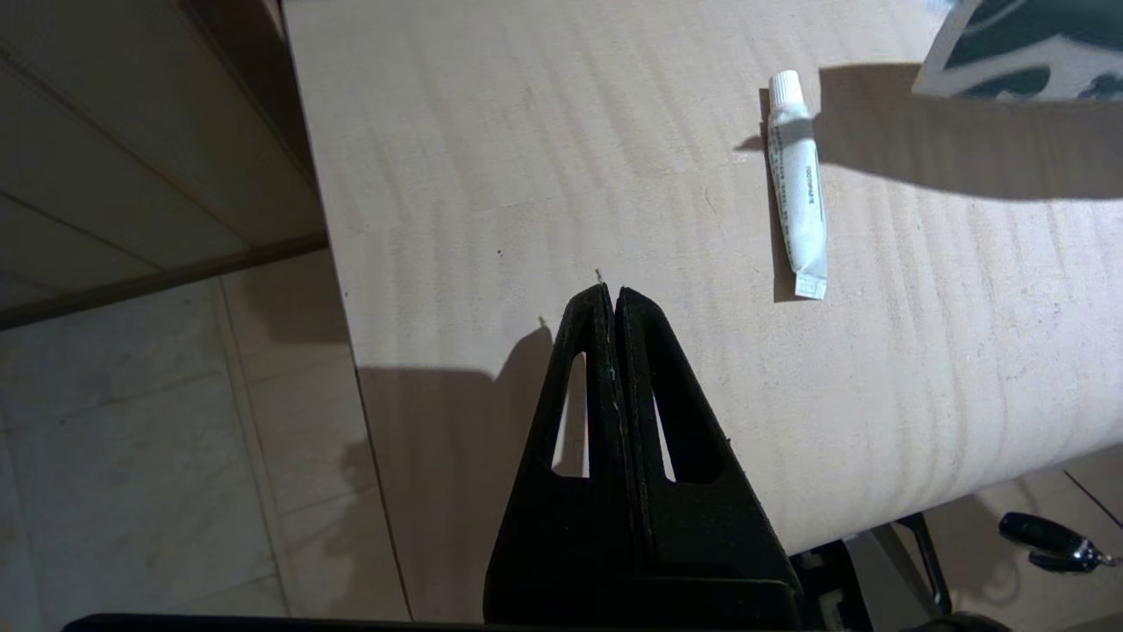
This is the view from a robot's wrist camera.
[request] Hey, how wide's the small white toothpaste tube?
[reply] 1.4 cm
[request] From the image, estimate how long the small white toothpaste tube really is.
[a] 7.6 cm
[b] 16.5 cm
[reply] a
[request] Depth estimate for the small white toothpaste tube, please.
[a] 9.3 cm
[b] 4.8 cm
[c] 17.8 cm
[d] 2.5 cm
[reply] c
